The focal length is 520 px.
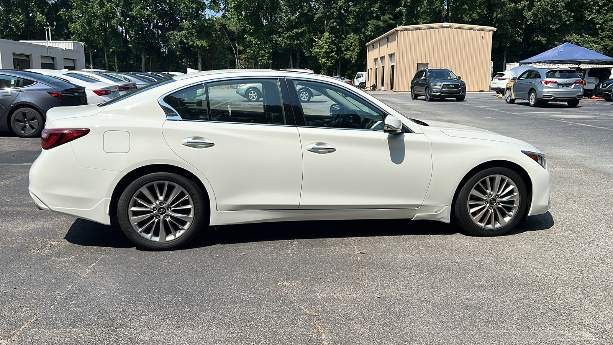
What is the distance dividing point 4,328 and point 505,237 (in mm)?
4156

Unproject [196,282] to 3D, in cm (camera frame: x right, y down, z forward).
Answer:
(-81, 81, 386)

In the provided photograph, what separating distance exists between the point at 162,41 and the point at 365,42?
87.9 ft

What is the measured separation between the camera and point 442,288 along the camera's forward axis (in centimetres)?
376

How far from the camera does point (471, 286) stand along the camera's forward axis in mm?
3803

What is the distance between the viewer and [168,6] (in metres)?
67.7

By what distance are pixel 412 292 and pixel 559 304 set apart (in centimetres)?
97

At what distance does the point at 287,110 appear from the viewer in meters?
4.61

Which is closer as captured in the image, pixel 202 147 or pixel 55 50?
pixel 202 147

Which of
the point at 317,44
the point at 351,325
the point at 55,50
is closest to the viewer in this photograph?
the point at 351,325

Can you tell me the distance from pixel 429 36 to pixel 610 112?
2450 centimetres

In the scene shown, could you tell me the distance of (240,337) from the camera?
10.0ft

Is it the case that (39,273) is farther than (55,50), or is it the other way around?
(55,50)

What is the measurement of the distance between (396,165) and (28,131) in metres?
10.1

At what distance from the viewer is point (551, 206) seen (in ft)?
20.1

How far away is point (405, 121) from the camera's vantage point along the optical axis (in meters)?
4.76

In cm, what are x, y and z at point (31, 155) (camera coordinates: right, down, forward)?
(-501, -30, 954)

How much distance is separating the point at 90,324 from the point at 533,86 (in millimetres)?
22621

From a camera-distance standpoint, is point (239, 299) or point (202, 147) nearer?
point (239, 299)

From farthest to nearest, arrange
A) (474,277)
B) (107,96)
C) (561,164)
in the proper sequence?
(107,96) → (561,164) → (474,277)

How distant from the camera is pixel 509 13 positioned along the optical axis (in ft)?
179

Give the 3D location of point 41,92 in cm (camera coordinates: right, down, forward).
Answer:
(-591, -179, 1170)

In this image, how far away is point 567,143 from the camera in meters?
11.1
